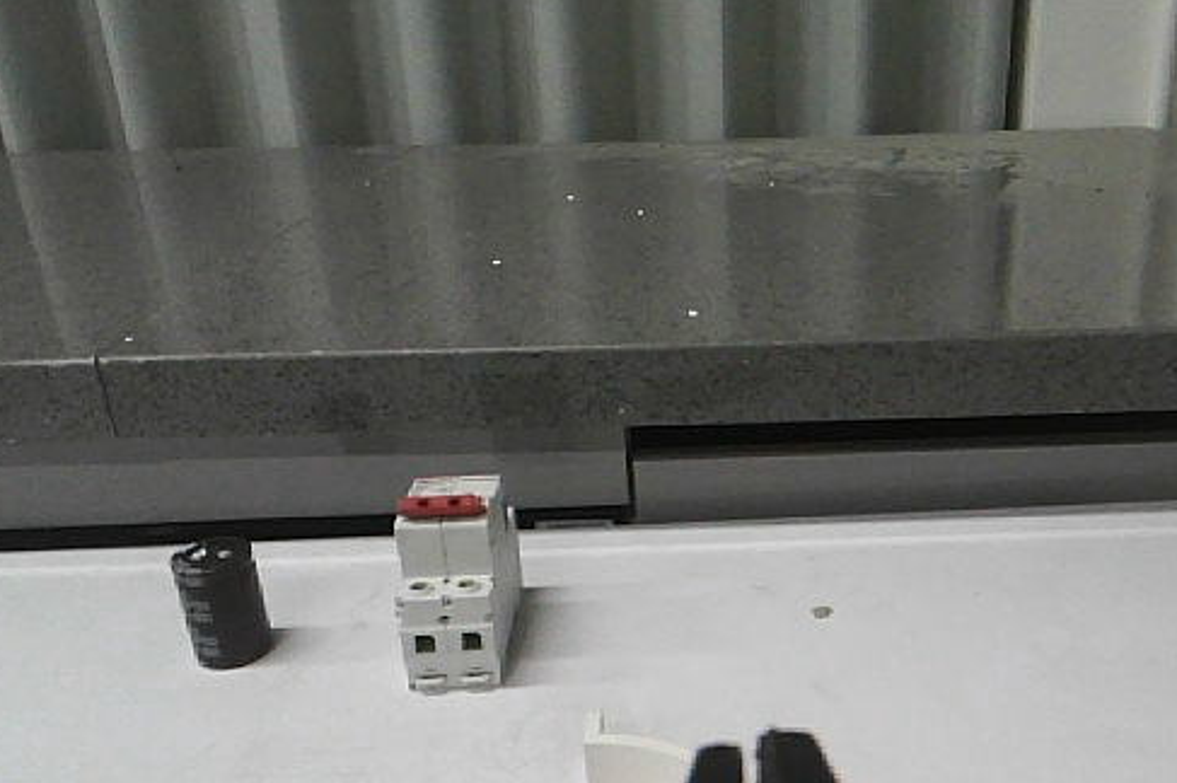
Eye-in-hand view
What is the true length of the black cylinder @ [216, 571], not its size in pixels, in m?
roughly 0.053 m
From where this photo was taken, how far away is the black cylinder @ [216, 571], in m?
roughly 0.461 m
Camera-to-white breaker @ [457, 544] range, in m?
roughly 0.457 m
